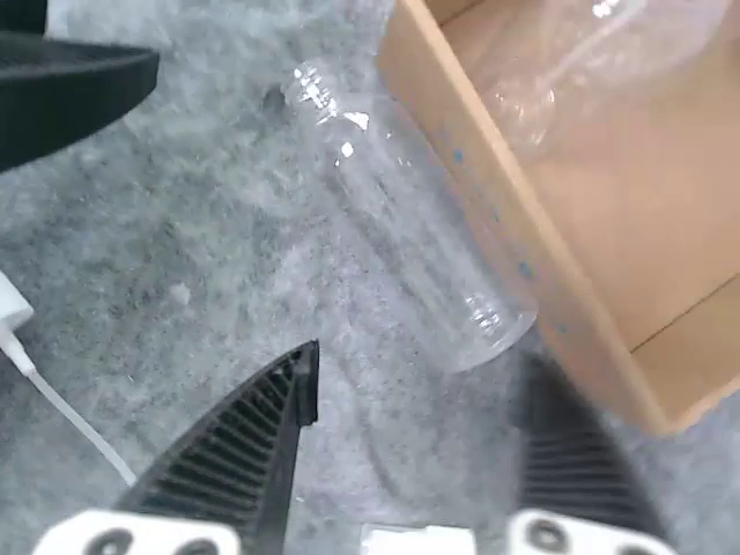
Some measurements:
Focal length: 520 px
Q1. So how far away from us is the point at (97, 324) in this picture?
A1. Estimated at 19.6 cm.

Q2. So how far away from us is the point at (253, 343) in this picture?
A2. Estimated at 20.1 cm.

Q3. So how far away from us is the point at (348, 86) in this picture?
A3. Estimated at 20.1 cm.

